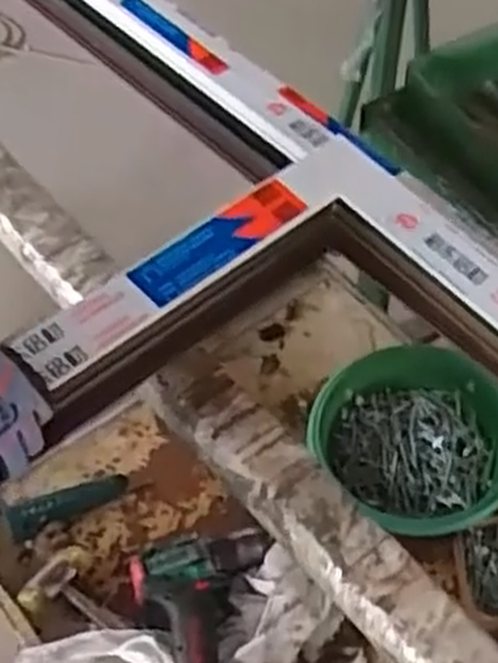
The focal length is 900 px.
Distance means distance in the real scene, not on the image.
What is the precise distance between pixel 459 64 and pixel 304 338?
442 millimetres

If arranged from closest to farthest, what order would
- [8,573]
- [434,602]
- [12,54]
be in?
1. [434,602]
2. [8,573]
3. [12,54]

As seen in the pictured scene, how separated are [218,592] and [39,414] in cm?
32.1

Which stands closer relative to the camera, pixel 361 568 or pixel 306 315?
pixel 361 568

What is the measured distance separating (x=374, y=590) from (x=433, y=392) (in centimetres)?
39.6

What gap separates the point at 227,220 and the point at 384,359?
13.64 inches

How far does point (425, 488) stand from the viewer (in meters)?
0.950

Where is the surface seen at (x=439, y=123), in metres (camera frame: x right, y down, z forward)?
(0.242, -0.261, 1.162)

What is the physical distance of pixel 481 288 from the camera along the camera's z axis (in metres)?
0.706

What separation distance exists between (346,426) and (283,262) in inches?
9.68

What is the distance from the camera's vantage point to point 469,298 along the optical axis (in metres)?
0.708

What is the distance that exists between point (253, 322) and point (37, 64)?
1.681 metres

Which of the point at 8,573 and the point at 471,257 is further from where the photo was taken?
the point at 8,573

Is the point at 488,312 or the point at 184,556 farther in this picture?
the point at 184,556

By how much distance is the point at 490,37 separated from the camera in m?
1.229

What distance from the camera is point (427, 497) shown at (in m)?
0.943

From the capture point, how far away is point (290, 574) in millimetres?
864

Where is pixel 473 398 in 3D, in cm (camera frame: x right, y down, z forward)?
(25.7, 7.6, 101.3)

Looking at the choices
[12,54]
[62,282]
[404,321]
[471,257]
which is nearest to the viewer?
[471,257]

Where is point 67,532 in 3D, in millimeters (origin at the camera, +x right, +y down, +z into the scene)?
(-193, 214, 964)

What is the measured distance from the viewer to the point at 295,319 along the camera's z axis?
1.142m

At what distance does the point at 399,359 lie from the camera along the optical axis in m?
1.022

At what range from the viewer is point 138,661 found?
82.5 centimetres
